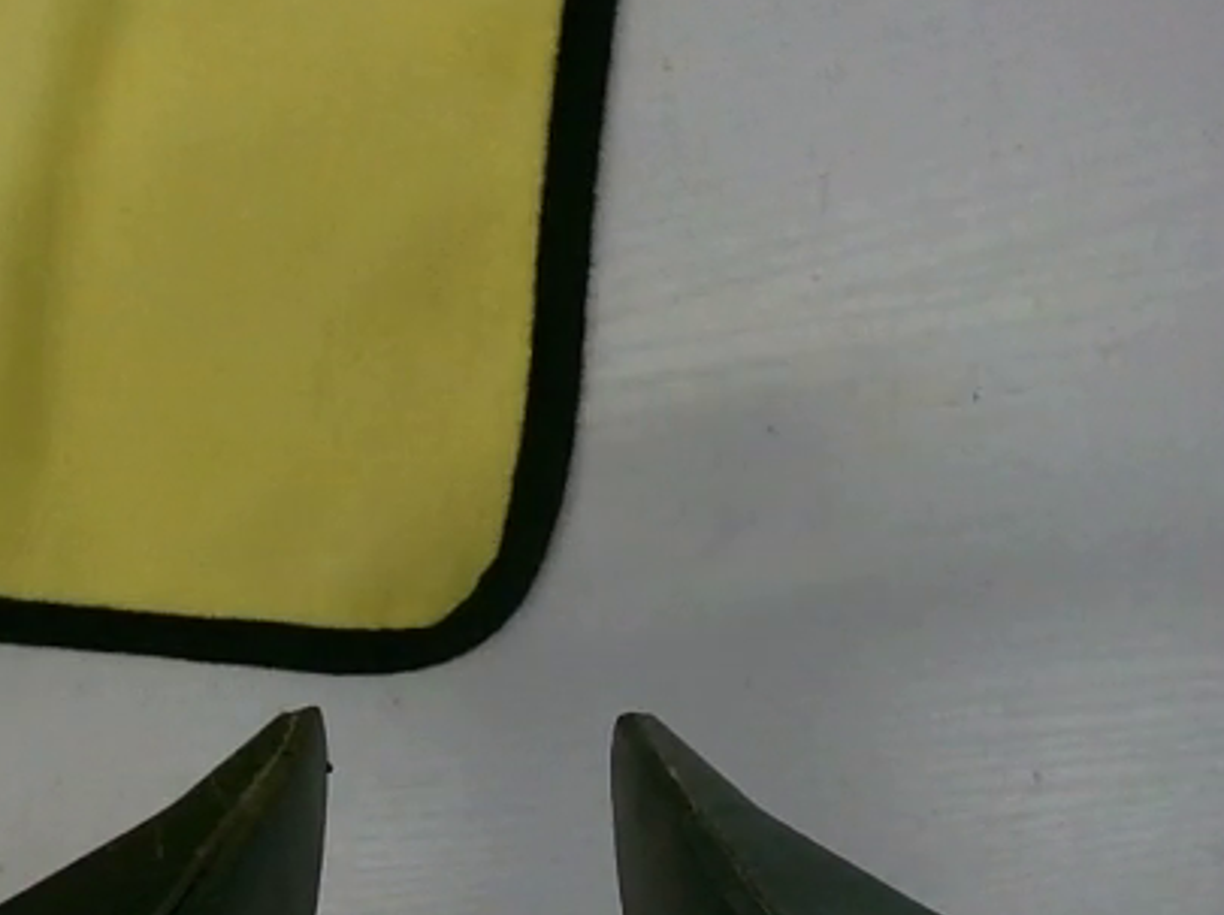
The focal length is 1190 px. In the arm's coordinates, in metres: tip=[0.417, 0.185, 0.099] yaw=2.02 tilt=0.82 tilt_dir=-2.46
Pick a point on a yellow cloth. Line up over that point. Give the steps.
Yellow cloth: at (46, 224)
Spot straight below the gripper: (572, 655)
Error right in the picture ≈ -0.105 m
Error up in the picture ≈ 0.085 m
Picture right, in the arm's axes = (cos(yaw), sin(yaw)) = (cos(2.02), sin(2.02)) = (-0.434, 0.901)
Picture up, in the arm's axes = (-sin(yaw), cos(yaw)) = (-0.901, -0.434)
Move = error right * picture right + error up * picture up = -0.105 * (-0.434, 0.901) + 0.085 * (-0.901, -0.434) = (-0.031, -0.131) m
New position = tip + move = (0.417, 0.185) + (-0.031, -0.131) = (0.386, 0.054) m
Distance to move = sqrt((-0.031)^2 + (-0.131)^2) = 0.135 m
Lined up before moving (within 0.02 m)? 0.135 >= 0.02, so no
